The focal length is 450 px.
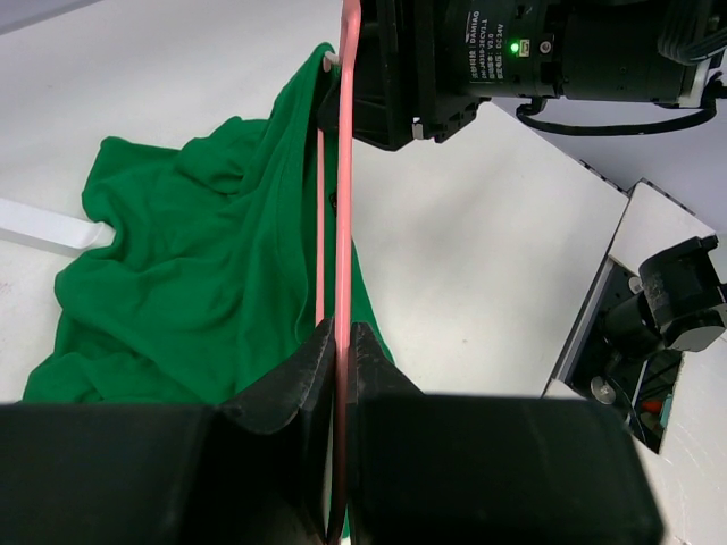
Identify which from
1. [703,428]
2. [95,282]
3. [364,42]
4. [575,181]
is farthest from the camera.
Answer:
[575,181]

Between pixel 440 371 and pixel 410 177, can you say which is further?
pixel 410 177

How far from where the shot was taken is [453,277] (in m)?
0.488

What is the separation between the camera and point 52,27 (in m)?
0.516

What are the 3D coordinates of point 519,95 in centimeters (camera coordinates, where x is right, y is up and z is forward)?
(8.2, 9.4, 22.5)

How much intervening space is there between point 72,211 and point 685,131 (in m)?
0.746

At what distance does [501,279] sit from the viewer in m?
0.503

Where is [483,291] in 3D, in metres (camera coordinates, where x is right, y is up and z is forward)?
(0.137, -0.013, 0.490)

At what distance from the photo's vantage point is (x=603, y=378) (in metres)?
0.463

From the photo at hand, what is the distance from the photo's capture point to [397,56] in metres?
0.228

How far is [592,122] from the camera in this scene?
2.113 feet

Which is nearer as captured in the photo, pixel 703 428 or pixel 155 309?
pixel 155 309

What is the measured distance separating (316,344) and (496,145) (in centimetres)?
57.8

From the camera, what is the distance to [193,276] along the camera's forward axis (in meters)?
0.393

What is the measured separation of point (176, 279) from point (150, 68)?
30.1 cm

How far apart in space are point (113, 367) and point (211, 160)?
225mm

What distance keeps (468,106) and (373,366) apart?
214 mm

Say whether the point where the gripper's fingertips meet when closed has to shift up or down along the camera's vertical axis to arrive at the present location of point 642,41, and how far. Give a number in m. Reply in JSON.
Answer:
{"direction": "up", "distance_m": 0.113}

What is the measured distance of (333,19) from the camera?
66.4cm

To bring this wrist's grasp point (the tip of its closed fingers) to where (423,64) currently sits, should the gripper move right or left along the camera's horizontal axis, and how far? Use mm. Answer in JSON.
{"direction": "right", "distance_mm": 38}

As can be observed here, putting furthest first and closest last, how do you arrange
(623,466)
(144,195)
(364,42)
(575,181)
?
(575,181) > (144,195) > (364,42) > (623,466)

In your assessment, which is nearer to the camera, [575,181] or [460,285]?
[460,285]

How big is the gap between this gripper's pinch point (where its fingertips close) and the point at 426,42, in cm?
15.4

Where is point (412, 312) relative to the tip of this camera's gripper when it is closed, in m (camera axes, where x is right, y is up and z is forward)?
(0.060, -0.017, 0.304)

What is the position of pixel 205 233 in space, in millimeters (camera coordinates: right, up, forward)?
(-146, 44, 421)

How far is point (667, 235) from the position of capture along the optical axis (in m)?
0.609

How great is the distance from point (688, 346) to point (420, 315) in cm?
25.2
